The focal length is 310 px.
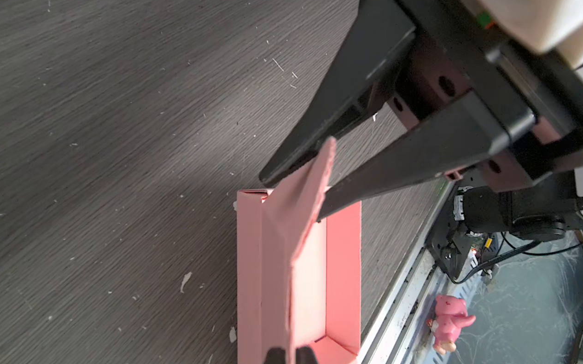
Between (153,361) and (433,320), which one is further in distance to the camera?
(433,320)

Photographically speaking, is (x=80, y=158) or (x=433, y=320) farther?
(x=433, y=320)

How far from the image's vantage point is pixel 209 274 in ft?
0.856

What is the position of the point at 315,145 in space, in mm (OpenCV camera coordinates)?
(10, -15, 136)

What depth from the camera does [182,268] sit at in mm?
250

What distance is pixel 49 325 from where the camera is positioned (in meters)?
0.200

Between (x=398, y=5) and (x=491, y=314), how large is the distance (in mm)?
501

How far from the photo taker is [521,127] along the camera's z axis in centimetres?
9.9

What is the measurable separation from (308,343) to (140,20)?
11.78 inches

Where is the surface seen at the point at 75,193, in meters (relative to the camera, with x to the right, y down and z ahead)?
(-0.156, 0.008, 0.221)

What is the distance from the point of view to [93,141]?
23.3 cm

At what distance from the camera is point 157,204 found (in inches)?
9.81

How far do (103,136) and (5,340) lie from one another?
13.9 cm

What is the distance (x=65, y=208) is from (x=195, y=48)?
0.170 metres

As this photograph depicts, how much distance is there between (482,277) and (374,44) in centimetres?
47.3

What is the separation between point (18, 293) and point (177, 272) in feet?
0.323

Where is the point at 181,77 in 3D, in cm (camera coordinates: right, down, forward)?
(-9.9, -8.8, 27.9)

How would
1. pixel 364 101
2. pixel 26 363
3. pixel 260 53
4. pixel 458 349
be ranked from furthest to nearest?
pixel 458 349 → pixel 260 53 → pixel 26 363 → pixel 364 101

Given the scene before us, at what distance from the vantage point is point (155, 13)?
27.7 cm

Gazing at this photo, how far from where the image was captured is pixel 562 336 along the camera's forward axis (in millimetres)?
562

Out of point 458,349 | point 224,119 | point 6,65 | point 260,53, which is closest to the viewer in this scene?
point 6,65

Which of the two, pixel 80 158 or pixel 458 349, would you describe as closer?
pixel 80 158

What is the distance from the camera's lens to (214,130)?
287 millimetres
